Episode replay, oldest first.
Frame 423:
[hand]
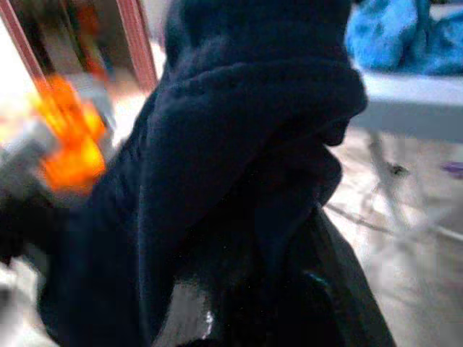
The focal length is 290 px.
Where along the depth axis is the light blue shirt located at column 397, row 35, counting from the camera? About 0.384 m
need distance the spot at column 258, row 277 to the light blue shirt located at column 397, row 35 About 0.439 m
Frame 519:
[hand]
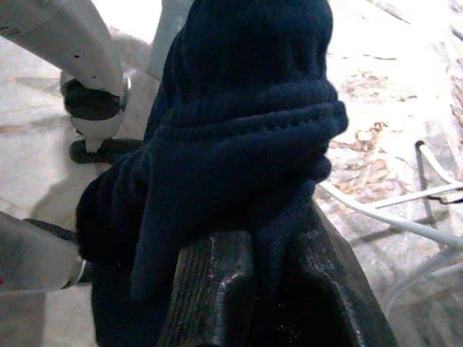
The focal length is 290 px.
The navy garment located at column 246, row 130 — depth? About 0.060 m
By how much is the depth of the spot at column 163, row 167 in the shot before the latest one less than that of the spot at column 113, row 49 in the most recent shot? 0.354 m
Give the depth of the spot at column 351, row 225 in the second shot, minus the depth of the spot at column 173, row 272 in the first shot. 0.855 m
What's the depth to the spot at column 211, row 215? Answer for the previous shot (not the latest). About 0.066 m
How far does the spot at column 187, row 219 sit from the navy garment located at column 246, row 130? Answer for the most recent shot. About 0.023 m
